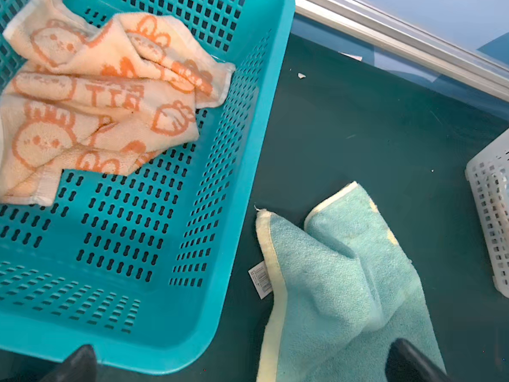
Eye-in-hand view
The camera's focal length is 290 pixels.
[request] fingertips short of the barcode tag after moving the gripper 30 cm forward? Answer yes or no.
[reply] No.
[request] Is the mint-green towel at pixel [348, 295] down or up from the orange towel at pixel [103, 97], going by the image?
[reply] down
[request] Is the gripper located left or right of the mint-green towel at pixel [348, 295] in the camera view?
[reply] left
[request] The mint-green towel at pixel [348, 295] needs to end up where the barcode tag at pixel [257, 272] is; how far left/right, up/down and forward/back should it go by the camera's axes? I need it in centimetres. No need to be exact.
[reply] 10 to the left, 3 up and 1 back
